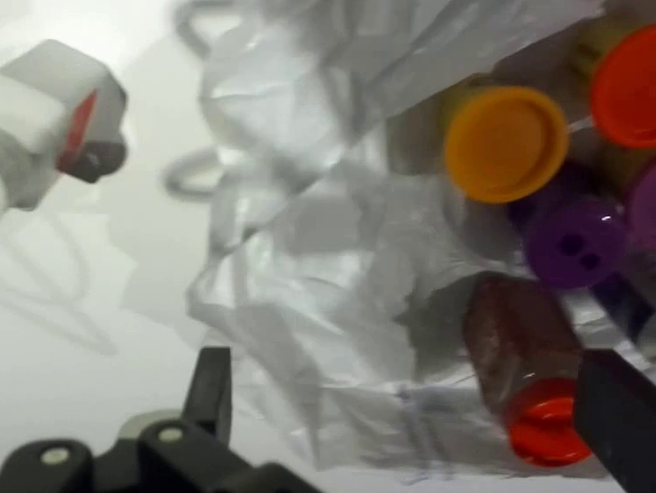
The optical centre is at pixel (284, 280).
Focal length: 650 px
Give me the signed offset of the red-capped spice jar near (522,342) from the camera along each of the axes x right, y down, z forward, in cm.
[11.9, 3.0, 32.2]
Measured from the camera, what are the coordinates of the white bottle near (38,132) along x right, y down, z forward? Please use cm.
[-9.8, -5.9, 25.9]
